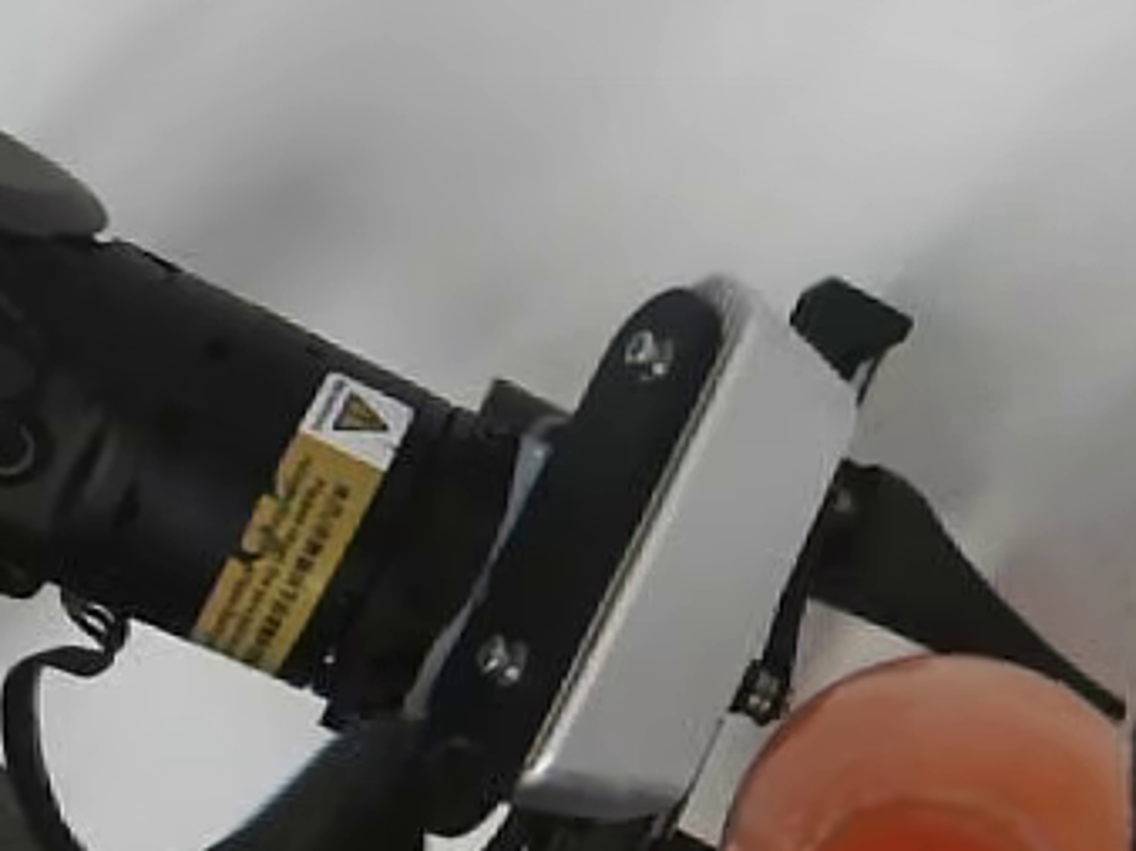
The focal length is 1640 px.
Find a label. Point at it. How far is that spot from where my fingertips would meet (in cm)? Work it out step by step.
Where the fingertips would meet: at (782, 842), depth ≈ 12.1 cm
Label: at (300, 533), depth ≈ 25.7 cm
Ahead = object depth − fingertip depth = 25.7 − 12.1 = 13.6 cm
Right of the fingertips ≈ -7.6 cm
Down from the fingertips ≈ -2.0 cm
Total distance = √(ahead² + right² + down²) = √(13.6² + (-7.6)² + (-2.0)²) = 15.7 cm
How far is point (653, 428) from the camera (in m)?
0.213
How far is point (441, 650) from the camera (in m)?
0.226
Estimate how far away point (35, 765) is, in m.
0.306
